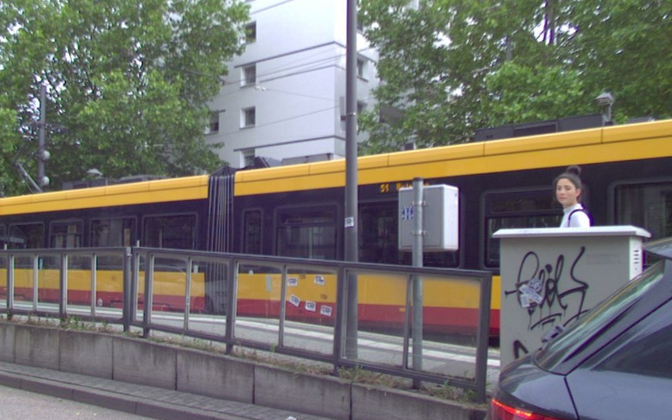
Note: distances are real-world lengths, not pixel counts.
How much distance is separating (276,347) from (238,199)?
813cm

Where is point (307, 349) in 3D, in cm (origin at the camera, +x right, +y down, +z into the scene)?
(-28, 132, 643)

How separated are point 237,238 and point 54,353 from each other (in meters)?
6.41

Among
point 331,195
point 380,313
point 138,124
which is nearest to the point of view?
point 380,313

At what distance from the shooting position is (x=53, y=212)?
17.5m

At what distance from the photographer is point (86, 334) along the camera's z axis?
7112 mm

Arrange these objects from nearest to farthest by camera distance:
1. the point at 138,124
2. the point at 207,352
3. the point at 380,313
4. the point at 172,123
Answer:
the point at 207,352 → the point at 380,313 → the point at 172,123 → the point at 138,124

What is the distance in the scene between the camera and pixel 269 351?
5889 mm

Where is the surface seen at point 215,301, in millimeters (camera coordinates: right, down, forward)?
(-2589, 1918, 14006)

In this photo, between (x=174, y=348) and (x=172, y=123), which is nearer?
(x=174, y=348)

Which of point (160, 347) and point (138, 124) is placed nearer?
point (160, 347)

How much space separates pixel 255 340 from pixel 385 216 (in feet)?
25.0

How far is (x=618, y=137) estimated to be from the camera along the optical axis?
10210mm

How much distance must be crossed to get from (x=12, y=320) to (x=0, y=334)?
220 mm

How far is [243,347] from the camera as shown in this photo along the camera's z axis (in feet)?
19.8

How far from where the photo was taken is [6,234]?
22.6m

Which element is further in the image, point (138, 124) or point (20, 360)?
point (138, 124)

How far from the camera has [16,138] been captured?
36.1 m

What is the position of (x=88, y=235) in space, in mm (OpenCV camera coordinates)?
(-6326, 602, 16240)

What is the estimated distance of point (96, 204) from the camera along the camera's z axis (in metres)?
16.2

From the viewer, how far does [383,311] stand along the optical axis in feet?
38.7

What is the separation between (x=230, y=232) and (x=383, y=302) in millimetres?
3861

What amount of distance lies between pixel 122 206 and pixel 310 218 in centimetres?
459
